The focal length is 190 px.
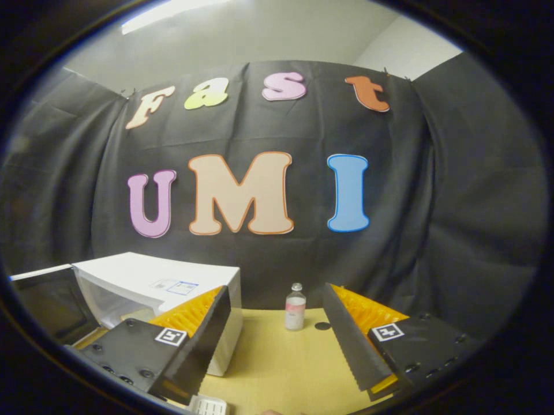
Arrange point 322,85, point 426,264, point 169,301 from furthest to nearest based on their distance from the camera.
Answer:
point 322,85
point 426,264
point 169,301

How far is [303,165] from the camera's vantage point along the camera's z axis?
605 mm

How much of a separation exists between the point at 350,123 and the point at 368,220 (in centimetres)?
42.9

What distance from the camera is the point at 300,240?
601mm

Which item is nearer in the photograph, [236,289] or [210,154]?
[236,289]

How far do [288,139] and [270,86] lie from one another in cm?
33.9

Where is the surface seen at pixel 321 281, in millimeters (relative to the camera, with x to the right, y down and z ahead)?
(160, 302, 604)

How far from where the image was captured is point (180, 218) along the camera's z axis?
61.3 centimetres

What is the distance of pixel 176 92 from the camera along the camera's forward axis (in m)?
0.674

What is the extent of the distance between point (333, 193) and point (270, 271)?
37.0cm

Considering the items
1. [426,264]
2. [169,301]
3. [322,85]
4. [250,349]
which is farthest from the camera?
[322,85]

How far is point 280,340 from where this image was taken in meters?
0.407

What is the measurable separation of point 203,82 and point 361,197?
3.140 ft

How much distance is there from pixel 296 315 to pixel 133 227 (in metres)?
0.758

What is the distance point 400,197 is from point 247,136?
631 millimetres

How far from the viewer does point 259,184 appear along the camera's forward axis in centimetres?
60.3

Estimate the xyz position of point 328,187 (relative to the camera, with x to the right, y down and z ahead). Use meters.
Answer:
(0.172, -0.079, 0.602)

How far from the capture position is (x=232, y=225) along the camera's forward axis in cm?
60.2

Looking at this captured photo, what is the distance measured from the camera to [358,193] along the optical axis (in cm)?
60.0

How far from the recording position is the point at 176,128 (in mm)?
644

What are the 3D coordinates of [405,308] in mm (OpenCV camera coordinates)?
(604, 528, 574)

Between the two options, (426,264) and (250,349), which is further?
(426,264)

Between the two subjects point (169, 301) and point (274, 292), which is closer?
point (169, 301)
